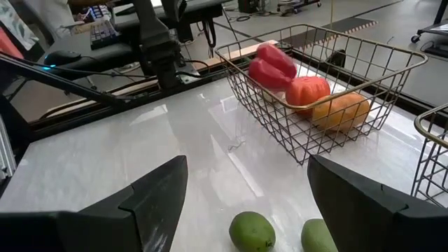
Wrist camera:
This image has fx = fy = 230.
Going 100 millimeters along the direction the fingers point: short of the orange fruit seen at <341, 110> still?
yes
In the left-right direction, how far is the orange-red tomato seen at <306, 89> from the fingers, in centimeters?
About 13.8 centimeters right.
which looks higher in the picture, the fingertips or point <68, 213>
The fingertips are higher in the picture.
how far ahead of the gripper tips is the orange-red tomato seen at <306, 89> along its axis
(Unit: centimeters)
32.2 centimeters.
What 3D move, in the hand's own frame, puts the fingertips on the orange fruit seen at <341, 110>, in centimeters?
In the end effector's own frame, reaching the orange fruit seen at <341, 110> takes a move of 17.1 centimeters right, 4.6 centimeters down and 24.8 centimeters forward.
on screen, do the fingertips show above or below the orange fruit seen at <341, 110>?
The fingertips appear below the orange fruit seen at <341, 110> in the photo.
